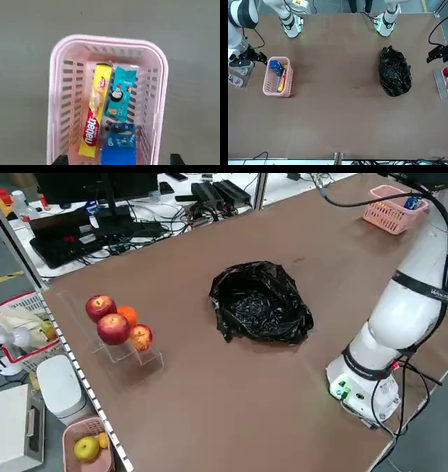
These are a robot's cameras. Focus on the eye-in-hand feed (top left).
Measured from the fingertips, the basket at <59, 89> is 201 millimetres away.
